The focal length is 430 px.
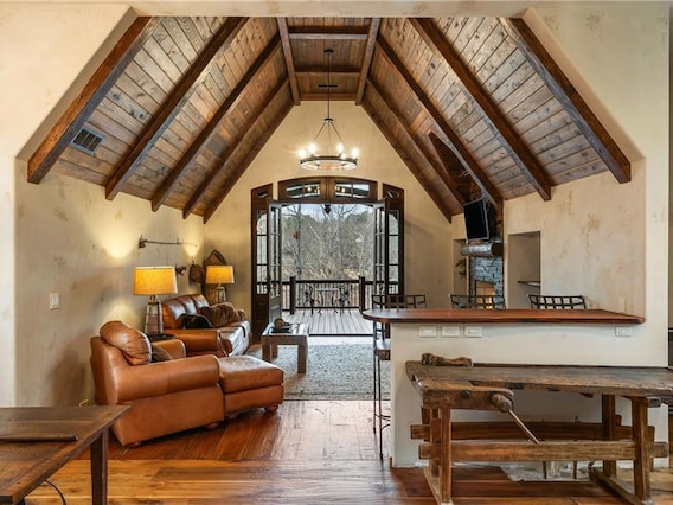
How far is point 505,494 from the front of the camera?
265cm

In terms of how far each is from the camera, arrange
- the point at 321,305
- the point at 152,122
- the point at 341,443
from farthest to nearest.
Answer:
the point at 321,305
the point at 152,122
the point at 341,443

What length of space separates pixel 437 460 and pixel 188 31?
3.77 meters

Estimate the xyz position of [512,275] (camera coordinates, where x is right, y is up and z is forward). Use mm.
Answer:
(2365, -309, 5782)

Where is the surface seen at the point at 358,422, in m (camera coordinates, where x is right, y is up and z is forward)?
(0.19, -1.50, 3.75)

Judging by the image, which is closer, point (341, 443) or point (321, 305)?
point (341, 443)

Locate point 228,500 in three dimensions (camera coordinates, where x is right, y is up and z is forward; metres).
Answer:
(-0.65, -1.47, 2.52)

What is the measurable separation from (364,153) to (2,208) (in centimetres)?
583

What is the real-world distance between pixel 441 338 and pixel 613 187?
1.91 metres

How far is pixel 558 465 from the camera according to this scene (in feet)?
9.69

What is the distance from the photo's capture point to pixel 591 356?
306 cm

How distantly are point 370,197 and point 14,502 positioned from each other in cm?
709

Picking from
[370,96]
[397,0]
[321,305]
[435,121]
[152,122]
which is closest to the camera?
[397,0]

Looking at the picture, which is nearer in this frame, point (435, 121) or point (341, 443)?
point (341, 443)

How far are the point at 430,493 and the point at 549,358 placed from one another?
1.25m

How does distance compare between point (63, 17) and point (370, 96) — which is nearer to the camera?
point (63, 17)

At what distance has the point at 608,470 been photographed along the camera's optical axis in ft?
9.27

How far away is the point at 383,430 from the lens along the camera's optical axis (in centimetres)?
360

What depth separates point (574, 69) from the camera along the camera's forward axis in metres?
2.93

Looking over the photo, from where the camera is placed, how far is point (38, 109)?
9.39 feet

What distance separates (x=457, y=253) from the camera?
793cm

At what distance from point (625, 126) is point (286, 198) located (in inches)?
221

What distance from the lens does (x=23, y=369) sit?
10.0 feet
